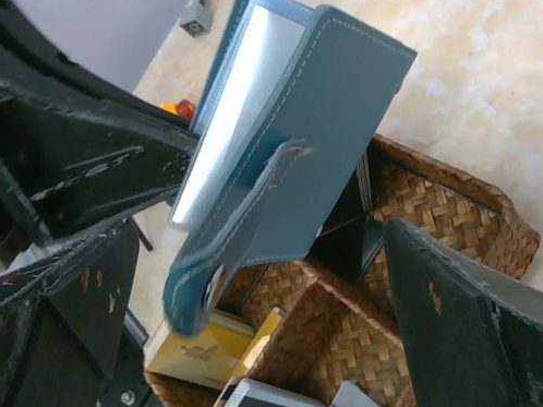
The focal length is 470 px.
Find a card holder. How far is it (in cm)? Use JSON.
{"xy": [309, 133], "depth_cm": 16.2}
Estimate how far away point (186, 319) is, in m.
0.152
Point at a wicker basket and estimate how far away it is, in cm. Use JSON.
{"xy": [335, 345], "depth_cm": 38.3}
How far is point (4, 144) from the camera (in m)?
0.177
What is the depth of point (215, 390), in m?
0.416
